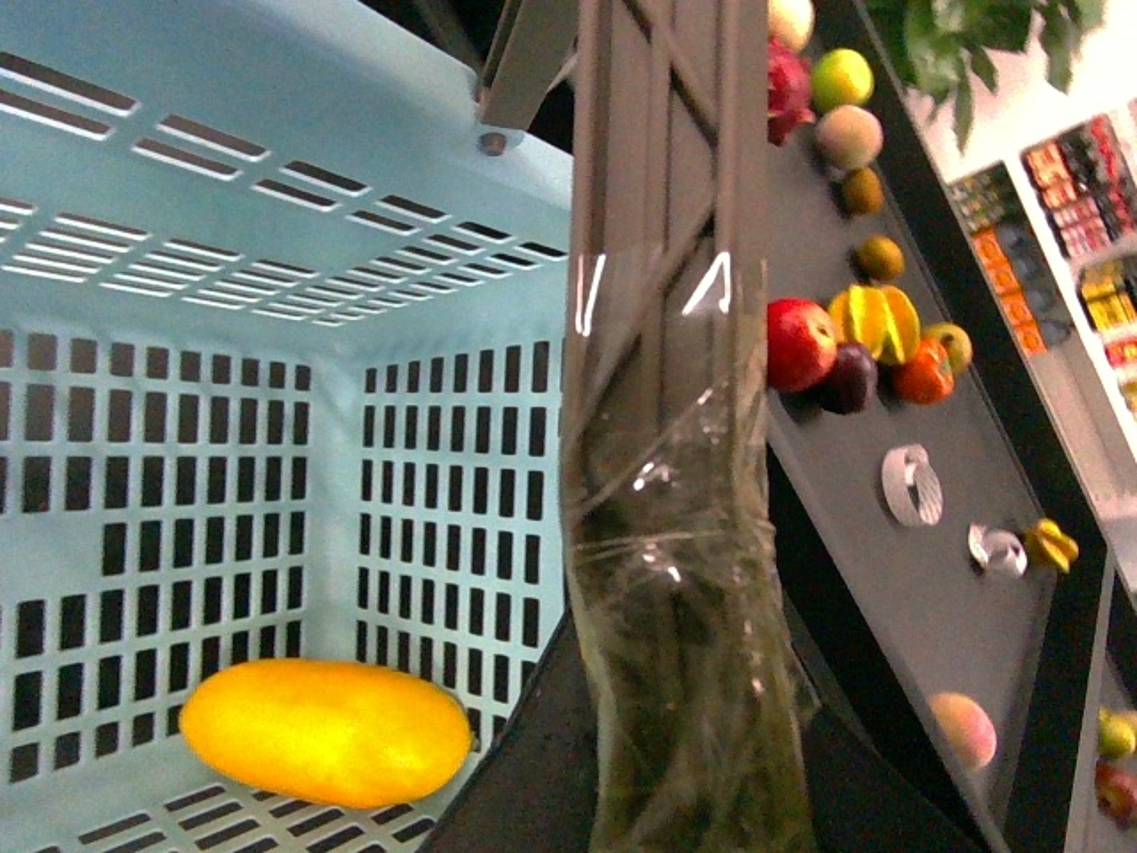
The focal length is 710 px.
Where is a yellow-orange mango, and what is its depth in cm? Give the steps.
Position in the image: (325, 729)
Edge pixels: (182, 707), (469, 755)
Span in pixels = √((469 - 182)² + (755 - 707)²) = 291 px
Real span ≈ 11.9 cm
Distance = focal length × real span / span in pixels = 710 × 11.9 / 291 = 29.0 cm
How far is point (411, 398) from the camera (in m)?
0.338
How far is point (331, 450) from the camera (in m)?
0.353
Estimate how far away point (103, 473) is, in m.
0.275
